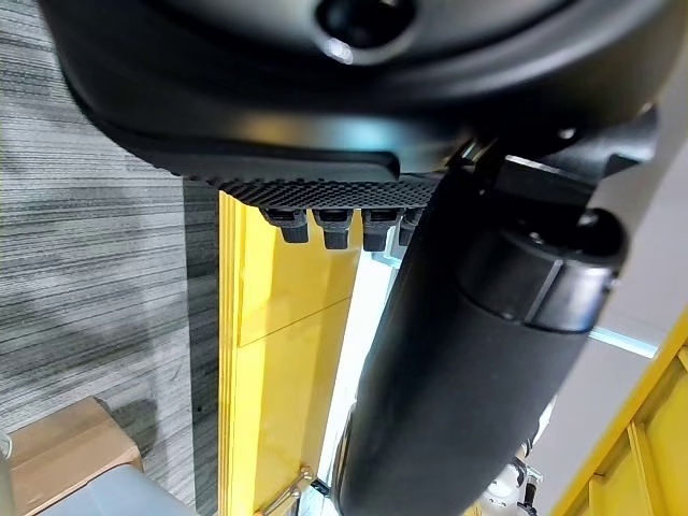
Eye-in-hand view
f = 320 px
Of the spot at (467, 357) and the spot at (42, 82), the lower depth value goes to the spot at (467, 357).
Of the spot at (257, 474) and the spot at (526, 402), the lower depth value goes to the spot at (526, 402).
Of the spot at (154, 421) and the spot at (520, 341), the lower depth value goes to the spot at (520, 341).
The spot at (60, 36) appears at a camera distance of 46 mm.
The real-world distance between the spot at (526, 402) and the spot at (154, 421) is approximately 892 mm.
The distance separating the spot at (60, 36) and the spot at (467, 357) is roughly 85 mm.
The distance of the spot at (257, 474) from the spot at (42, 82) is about 910 mm.
